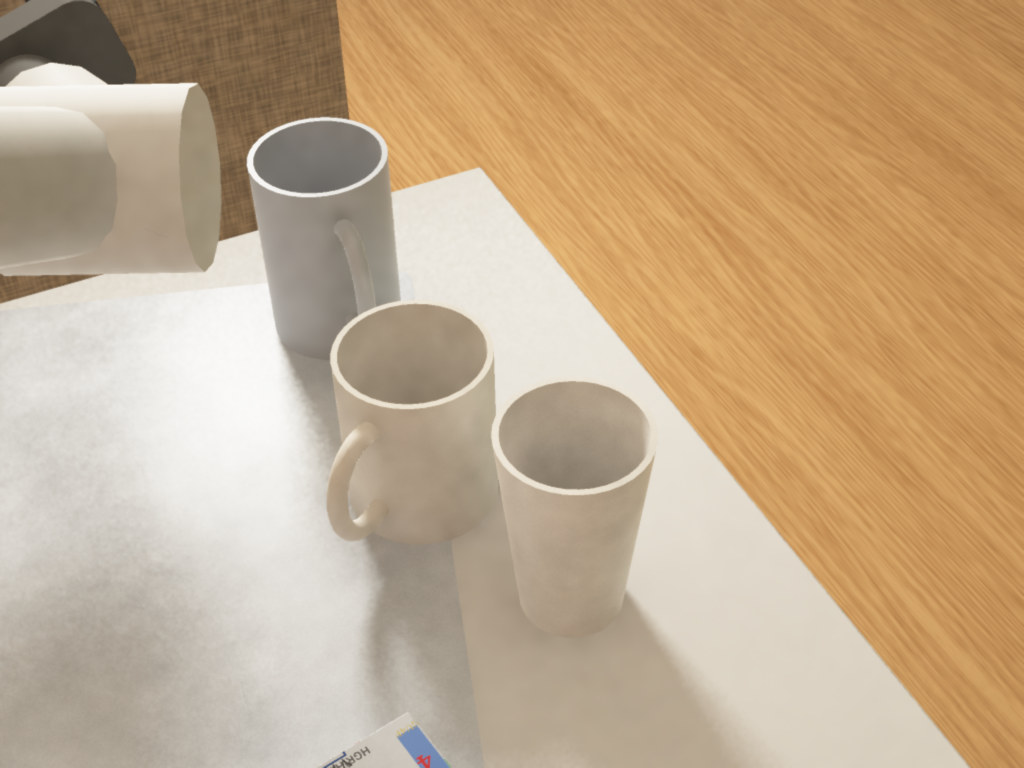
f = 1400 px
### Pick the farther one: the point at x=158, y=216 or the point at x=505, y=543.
the point at x=505, y=543

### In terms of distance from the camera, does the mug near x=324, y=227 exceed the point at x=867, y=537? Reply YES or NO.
NO

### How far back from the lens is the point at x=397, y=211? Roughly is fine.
around 910 millimeters

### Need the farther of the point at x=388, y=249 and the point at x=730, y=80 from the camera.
the point at x=730, y=80

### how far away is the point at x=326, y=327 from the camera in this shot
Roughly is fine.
around 788 millimeters

